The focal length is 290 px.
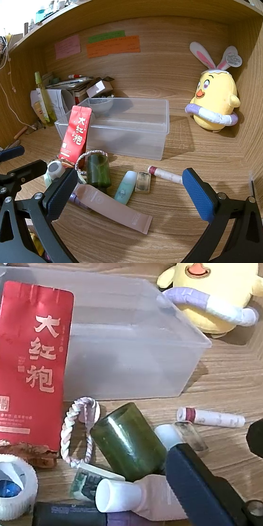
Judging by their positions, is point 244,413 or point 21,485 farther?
point 244,413

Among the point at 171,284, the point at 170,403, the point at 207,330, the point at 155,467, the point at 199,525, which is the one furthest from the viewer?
the point at 171,284

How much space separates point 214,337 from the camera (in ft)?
1.569

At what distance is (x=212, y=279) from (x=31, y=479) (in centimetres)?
37.2

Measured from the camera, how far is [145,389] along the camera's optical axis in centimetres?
29.7

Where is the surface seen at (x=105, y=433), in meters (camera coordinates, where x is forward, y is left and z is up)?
(0.207, 0.018, -0.028)

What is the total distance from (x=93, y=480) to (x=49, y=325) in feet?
0.378

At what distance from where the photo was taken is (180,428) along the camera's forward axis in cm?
27.6

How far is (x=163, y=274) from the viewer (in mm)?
503

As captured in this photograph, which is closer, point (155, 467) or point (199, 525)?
point (199, 525)

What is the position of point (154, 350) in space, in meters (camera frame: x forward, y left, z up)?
(0.259, -0.021, 0.038)

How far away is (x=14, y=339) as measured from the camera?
0.189 meters

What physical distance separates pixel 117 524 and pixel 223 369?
0.306 meters

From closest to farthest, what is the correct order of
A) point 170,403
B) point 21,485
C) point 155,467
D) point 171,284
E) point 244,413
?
1. point 21,485
2. point 155,467
3. point 170,403
4. point 244,413
5. point 171,284

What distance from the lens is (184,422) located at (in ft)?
0.932

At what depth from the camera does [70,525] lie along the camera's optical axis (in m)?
0.159

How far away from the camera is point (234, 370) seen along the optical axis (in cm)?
42.2

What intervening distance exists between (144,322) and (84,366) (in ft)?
0.576

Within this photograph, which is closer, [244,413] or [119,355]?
[119,355]

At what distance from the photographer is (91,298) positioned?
0.365 metres

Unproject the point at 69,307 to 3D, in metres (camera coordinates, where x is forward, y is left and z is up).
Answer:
(0.206, 0.045, 0.064)

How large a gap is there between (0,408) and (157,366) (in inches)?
6.01

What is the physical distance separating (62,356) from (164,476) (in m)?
0.115
